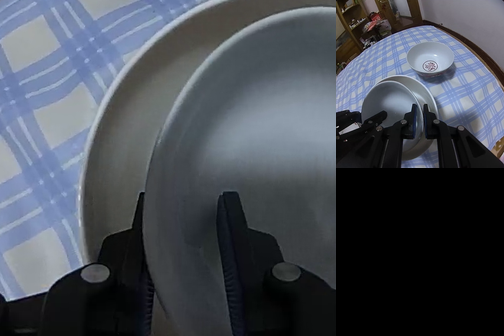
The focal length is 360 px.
**Question:** From the viewpoint of this shot, is the point at 22,52 under 90 mm away?
**Answer:** no

**Question:** From the viewpoint of this shot, is the point at 86,182 under 50 mm away?
**Answer:** no

**Question:** From the viewpoint of this shot, is the point at 55,299 under 100 mm away?
**Answer:** yes

**Question:** From the viewpoint of this shot, is the point at 133,25 under 100 mm away?
**Answer:** no

**Question:** From the viewpoint of this shot, is the point at 215,122 under 190 mm away?
**Answer:** yes

**Question:** From the viewpoint of this shot, is the point at 1,29 under 100 mm away?
**Answer:** no

**Question:** How far away from the viewer does the point at 115,53 sit in mm? Use a full sentence.
**Answer:** The camera is separated from the point at 115,53 by 174 mm.

**Question:** Can you estimate how far the point at 115,53 is from the point at 133,25 in mm? Use a full sentence.
**Answer:** The distance from the point at 133,25 to the point at 115,53 is 19 mm.

